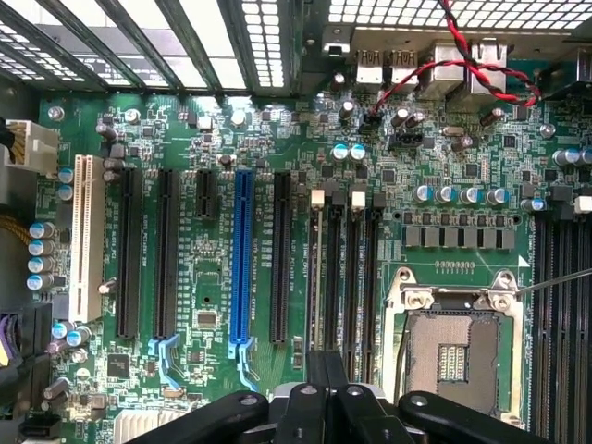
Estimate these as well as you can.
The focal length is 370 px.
<question>Point 99,276 from point 466,35, distance? I need it in cm. Roughly is fine.</question>
<answer>around 22 centimeters</answer>
<question>Is the bare socket at 450,342 less than 9.8 centimeters out from the lens?</question>
<answer>nope</answer>
<question>Can you measure point 278,165 to point 159,383? I need it in cm. Roughly is fine.</question>
<answer>around 14 centimeters</answer>
<question>Report the depth value at point 159,383. I need it in cm. Roughly is fine.</question>
<answer>around 20 centimeters</answer>
